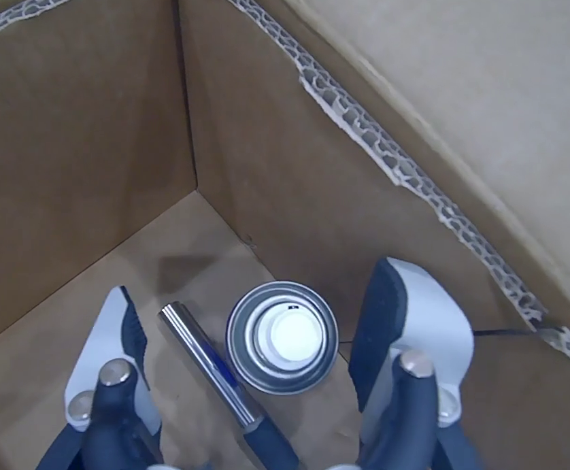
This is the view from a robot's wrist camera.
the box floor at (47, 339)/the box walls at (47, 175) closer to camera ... the box walls
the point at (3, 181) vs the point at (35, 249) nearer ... the point at (3, 181)
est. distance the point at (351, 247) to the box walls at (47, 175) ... 5.2 in
